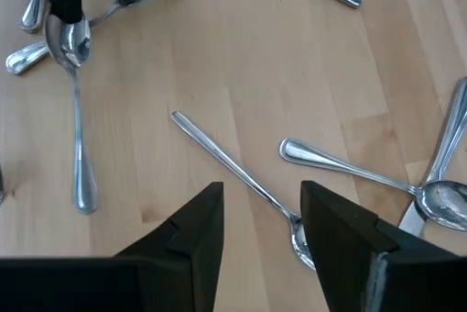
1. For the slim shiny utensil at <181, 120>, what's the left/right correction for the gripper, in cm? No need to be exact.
Just about 6 cm to the left.
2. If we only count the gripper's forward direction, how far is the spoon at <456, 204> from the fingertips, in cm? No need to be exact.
I'd say 11 cm.
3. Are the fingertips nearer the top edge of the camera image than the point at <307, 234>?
Yep.
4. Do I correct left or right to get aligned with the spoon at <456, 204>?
Right.
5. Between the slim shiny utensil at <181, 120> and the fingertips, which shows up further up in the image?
In the image, the slim shiny utensil at <181, 120> appears further up.
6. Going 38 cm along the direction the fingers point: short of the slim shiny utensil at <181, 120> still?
nope
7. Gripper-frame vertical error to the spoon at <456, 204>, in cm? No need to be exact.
Move the gripper 7 cm down.
